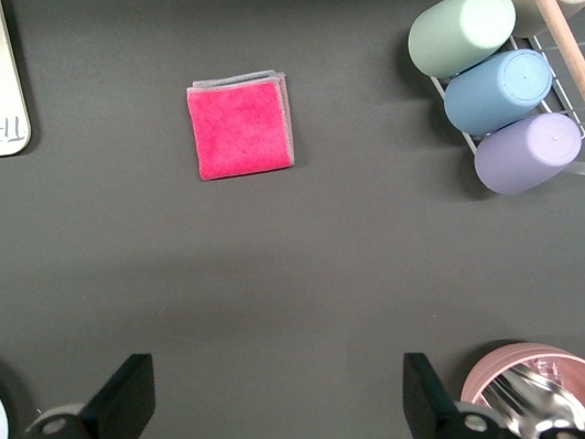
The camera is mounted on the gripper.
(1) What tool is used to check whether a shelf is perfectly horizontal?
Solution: A spirit level
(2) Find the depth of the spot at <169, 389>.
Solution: Approx. 63.0 cm.
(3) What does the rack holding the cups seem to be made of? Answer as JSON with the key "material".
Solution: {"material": "metal wire"}
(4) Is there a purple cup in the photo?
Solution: Yes, there is a purple cup on the rack.
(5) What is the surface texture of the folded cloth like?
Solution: The cloth has a soft, fuzzy texture.
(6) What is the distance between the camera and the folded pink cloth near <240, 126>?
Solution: Approx. 53.8 cm.
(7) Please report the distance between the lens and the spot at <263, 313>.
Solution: Approx. 60.2 cm.
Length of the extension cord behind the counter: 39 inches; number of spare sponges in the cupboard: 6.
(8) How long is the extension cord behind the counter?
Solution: The extension cord is 39 inches long.
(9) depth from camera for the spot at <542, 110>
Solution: Approx. 53.6 cm.
